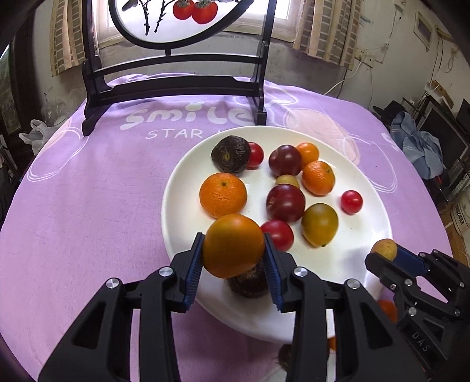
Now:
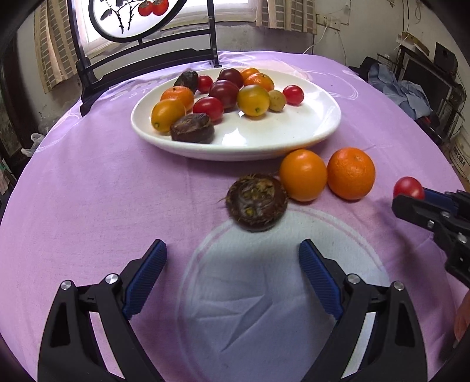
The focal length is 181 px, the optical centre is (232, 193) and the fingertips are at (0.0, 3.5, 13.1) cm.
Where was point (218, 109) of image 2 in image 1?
[288, 243]
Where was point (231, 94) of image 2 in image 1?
[297, 210]
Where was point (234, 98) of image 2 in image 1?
[299, 215]
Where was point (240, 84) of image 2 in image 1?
[298, 172]
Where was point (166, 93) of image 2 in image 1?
[213, 188]
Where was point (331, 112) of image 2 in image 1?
[382, 232]
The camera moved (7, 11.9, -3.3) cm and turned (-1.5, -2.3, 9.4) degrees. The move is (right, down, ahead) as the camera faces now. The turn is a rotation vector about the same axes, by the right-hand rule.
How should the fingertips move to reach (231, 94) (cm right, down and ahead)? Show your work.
In image 1: (297, 210)
Lens distortion: too large to triangulate
Depth by eye ~ 18.9 cm
Right of the camera ~ -0.2 cm
Down from the camera ~ -11.6 cm
Offset = (right, down, depth) - fingertips = (-0.2, -11.6, 18.9) - (0.0, 3.5, 13.1) = (-0.2, -15.1, 5.8) cm
Between the fingers? no
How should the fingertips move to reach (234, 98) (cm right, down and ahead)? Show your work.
In image 1: (299, 215)
Lens distortion: too large to triangulate
Depth by eye ~ 19.4 cm
Right of the camera ~ 0.2 cm
Down from the camera ~ -11.2 cm
Offset = (right, down, depth) - fingertips = (0.2, -11.2, 19.4) - (0.0, 3.5, 13.1) = (0.2, -14.7, 6.3) cm
Between the fingers? no
